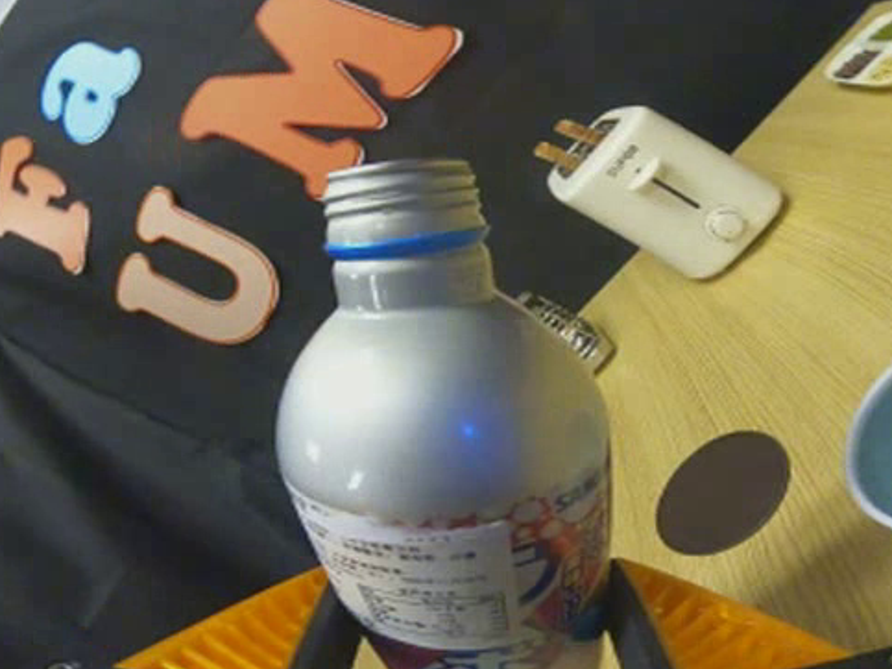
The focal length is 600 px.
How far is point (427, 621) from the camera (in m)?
0.108
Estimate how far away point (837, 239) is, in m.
0.319
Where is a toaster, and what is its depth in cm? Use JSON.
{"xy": [665, 189], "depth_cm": 42.3}
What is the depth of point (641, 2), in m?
0.617
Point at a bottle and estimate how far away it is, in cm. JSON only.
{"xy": [447, 464], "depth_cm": 9.5}
